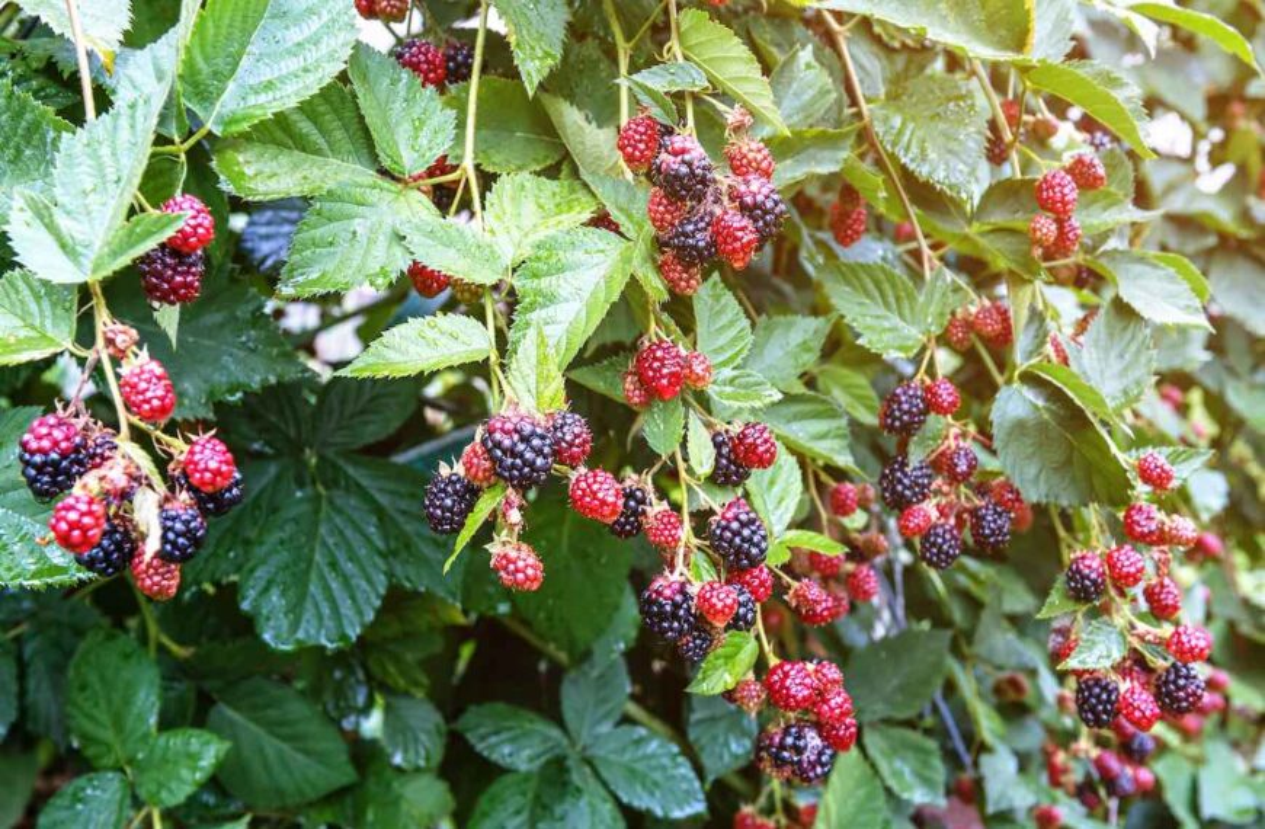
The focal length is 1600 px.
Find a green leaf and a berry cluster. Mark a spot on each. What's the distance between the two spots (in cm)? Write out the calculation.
Green leaf: at (300, 150), depth ≈ 57.0 cm
Berry cluster: at (703, 197), depth ≈ 53.6 cm
Difference across the image ≈ 14.3 cm
Depth difference = 57.0 - 53.6 = 3.4 cm
Distance = √(difference across the image² + depth difference²) = √(14.3² + 3.4²) = 14.7 cm
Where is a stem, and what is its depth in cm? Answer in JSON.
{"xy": [873, 137], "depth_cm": 66.6}
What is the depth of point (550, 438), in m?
0.498
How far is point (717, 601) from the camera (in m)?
0.524
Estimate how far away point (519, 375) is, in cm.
50.5
